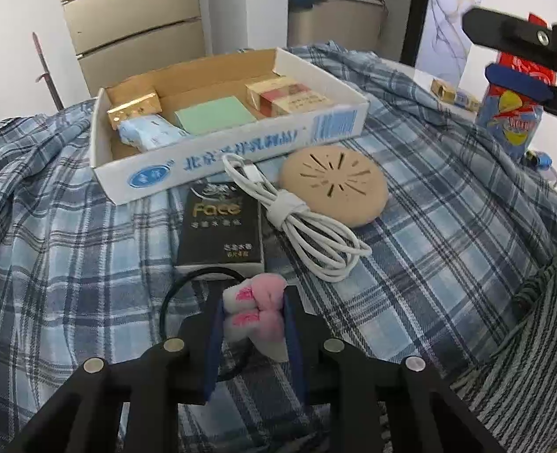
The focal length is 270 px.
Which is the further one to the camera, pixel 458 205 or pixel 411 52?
pixel 411 52

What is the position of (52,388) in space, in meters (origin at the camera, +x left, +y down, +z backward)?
(0.127, 0.096, -0.092)

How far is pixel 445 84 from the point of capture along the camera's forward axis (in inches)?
13.88

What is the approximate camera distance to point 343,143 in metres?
0.24

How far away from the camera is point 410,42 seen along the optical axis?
1.45m

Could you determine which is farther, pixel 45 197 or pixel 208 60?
pixel 208 60

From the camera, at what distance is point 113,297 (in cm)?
13.9

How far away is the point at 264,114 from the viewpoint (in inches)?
10.41

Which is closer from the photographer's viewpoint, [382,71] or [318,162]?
[318,162]

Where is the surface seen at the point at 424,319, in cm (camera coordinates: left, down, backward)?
(-9.0, 5.6, -14.1)

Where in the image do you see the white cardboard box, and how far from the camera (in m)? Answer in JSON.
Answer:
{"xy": [236, 154], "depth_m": 0.180}

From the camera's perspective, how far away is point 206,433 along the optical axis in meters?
0.10

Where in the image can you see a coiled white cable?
(306, 218)

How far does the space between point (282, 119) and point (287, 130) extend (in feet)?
0.04

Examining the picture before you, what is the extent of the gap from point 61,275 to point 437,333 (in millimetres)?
248

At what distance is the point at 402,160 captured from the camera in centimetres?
23.4

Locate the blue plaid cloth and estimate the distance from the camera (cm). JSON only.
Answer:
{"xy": [34, 257], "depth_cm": 14.3}

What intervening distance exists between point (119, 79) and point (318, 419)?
116.9 centimetres

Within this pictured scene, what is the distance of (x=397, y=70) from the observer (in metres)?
0.29

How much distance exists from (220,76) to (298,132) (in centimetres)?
17.8
